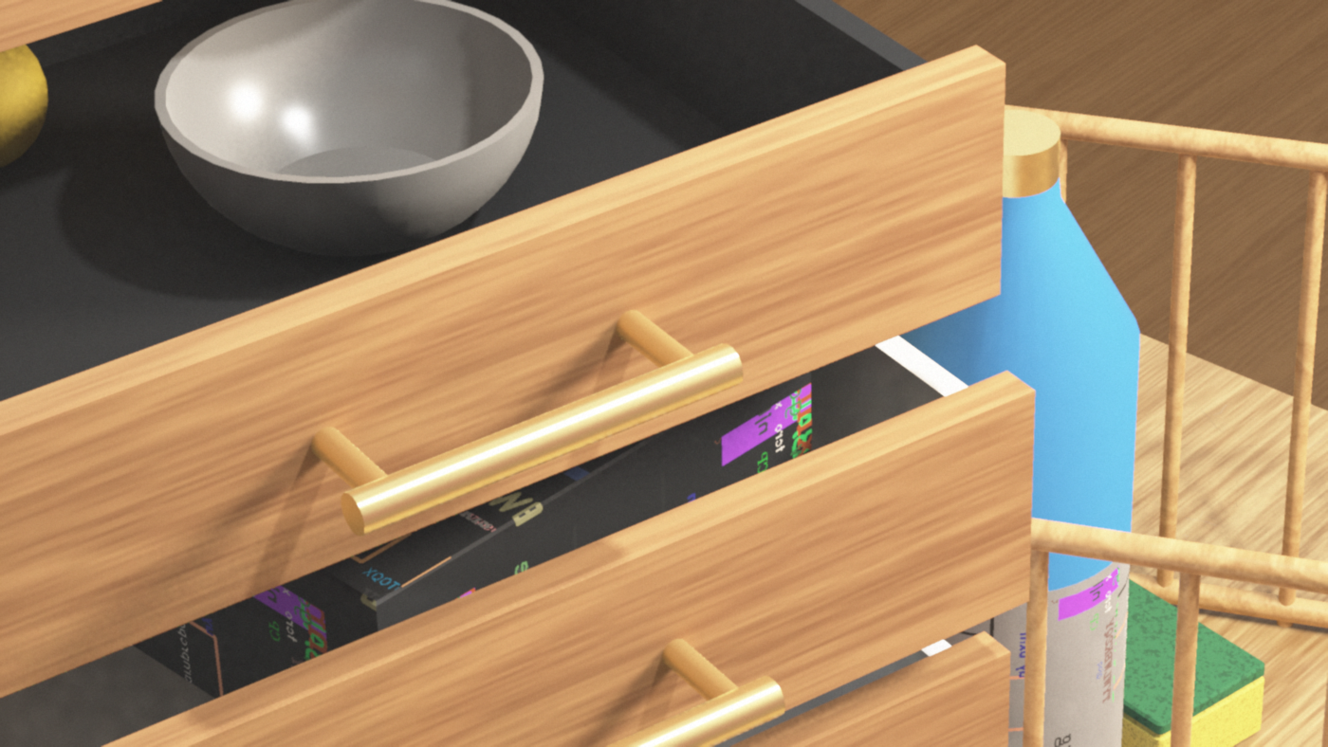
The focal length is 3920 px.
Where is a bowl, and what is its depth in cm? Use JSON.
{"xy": [351, 119], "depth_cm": 112.0}
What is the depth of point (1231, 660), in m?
1.499
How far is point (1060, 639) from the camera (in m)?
1.349
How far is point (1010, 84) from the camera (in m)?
3.865
